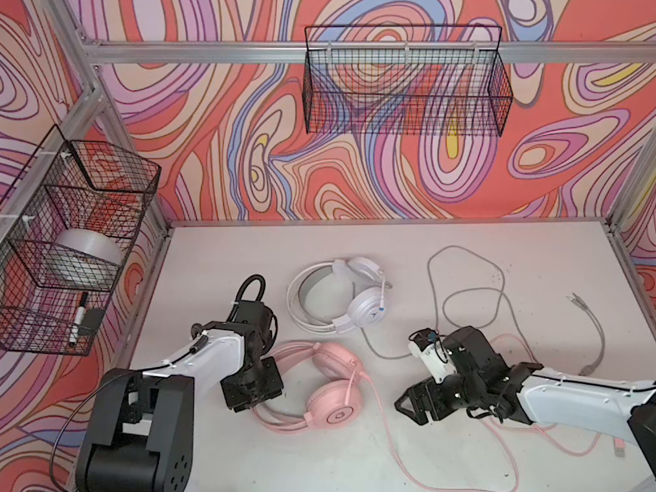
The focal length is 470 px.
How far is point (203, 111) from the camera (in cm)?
104.0
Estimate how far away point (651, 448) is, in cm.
47.3
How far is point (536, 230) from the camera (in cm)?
126.8
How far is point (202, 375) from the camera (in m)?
0.563
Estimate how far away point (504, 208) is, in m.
1.266
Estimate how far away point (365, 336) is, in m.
1.020
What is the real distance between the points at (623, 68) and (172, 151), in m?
1.009
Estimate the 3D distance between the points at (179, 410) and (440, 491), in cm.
52.9
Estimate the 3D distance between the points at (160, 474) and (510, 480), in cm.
61.3
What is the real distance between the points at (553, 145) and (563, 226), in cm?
24.9
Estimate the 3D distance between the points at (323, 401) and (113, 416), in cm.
40.8
